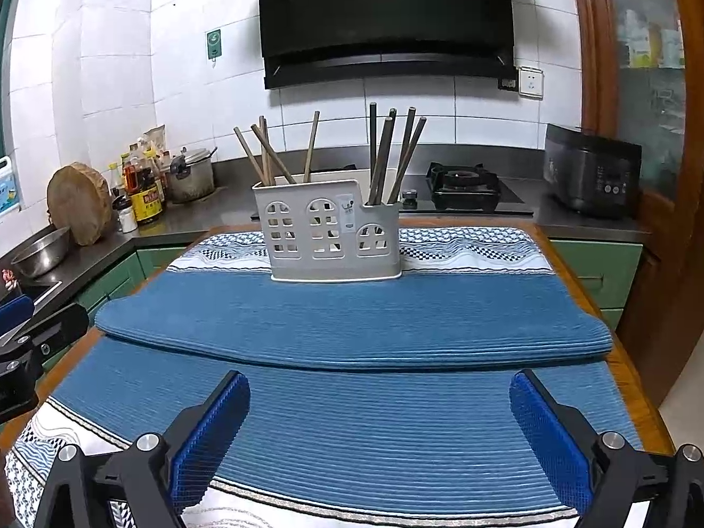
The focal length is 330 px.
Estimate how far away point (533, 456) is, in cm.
21.2
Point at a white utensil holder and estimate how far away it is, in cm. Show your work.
Location: (320, 233)
Edge pixels: (262, 231), (398, 223)
Apparent size = √((398 − 262)² + (231 − 223)²) = 136 px
Physical size ≈ 18.7 cm
Distance = focal length × physical size ÷ apparent size = 330 × 18.7 ÷ 136 = 45.4 cm
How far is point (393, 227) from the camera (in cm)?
42.3
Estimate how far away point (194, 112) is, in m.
1.114
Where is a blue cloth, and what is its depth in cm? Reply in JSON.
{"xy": [385, 442], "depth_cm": 24.3}
